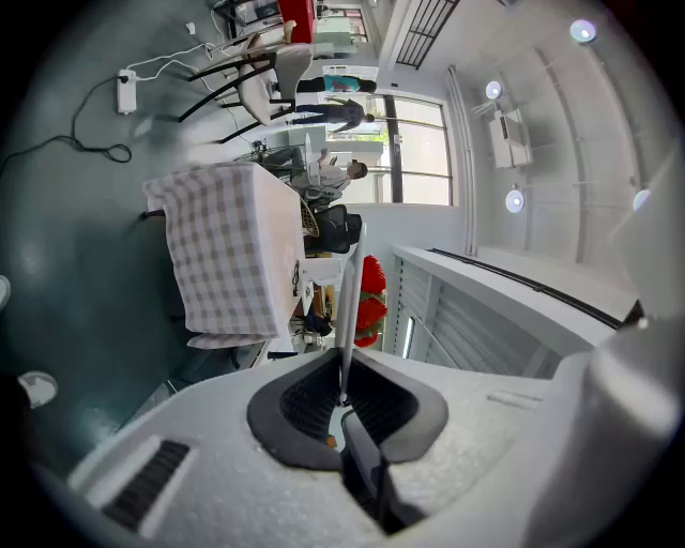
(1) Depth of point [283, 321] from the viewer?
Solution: About 617 millimetres from the camera.
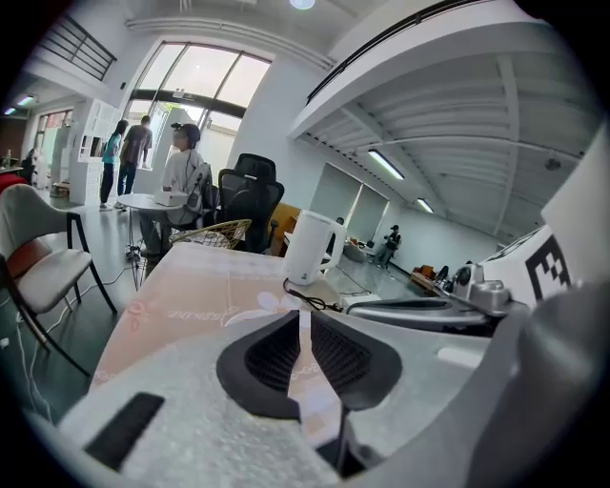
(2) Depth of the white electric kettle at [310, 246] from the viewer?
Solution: About 488 millimetres from the camera.
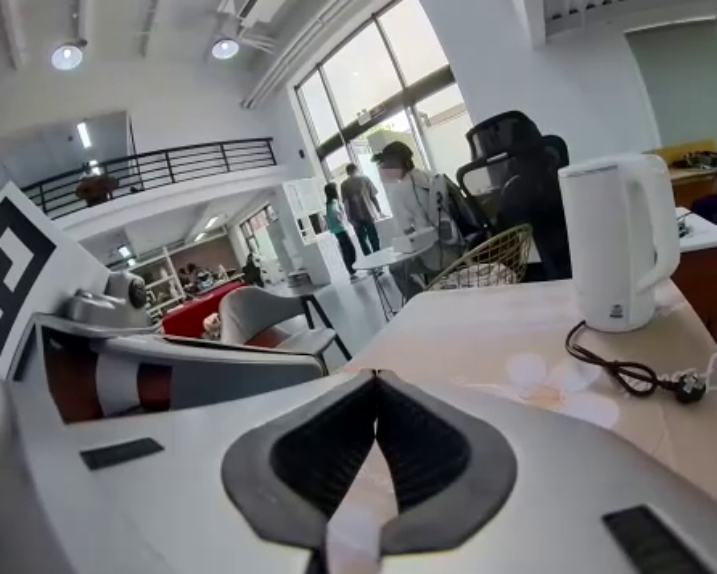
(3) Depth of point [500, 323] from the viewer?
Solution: About 435 millimetres from the camera.
